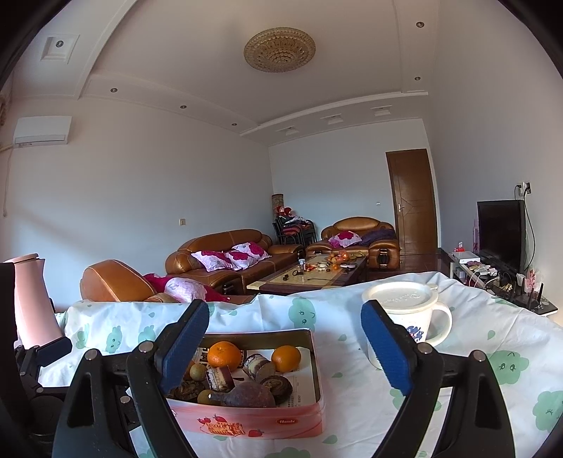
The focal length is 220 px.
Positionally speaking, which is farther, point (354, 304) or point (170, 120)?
point (170, 120)

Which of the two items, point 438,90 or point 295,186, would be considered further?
point 295,186

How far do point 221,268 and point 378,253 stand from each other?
7.375 ft

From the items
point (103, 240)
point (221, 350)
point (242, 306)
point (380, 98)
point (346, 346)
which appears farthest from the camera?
point (380, 98)

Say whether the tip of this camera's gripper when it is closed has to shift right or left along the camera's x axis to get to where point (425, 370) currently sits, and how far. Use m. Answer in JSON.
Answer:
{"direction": "right", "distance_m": 0.053}

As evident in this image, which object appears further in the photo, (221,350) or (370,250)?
(370,250)

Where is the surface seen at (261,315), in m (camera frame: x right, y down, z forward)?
(-0.036, 0.119, 0.340)

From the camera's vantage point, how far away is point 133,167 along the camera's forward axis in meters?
2.12

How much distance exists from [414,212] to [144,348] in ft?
14.99

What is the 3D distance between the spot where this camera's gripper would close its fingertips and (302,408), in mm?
100

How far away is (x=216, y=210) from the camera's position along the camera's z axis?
341.5 cm

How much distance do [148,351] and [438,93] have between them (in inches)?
152.24

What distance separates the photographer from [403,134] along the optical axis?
3.55 metres

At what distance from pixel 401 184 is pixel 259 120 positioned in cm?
304.2

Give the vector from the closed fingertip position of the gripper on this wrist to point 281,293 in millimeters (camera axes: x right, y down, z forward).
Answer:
(-18, 349, 1479)

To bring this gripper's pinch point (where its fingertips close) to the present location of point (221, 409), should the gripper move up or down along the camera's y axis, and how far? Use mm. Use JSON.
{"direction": "down", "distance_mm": 109}

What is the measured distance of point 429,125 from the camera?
9.777 feet

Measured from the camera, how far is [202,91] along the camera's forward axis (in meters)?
2.32

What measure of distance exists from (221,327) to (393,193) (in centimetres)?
435.9

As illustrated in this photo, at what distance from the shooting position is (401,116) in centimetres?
334.1

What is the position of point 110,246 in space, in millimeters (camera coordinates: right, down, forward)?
(-1963, 43, 1865)

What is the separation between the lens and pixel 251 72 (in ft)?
6.97

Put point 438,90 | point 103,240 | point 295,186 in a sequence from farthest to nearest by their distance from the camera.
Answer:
point 295,186 → point 438,90 → point 103,240

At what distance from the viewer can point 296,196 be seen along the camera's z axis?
4737 millimetres

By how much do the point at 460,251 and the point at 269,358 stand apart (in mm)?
2272

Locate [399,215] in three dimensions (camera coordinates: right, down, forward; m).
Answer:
(2.309, -0.543, 3.861)

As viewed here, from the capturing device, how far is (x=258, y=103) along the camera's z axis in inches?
116.43
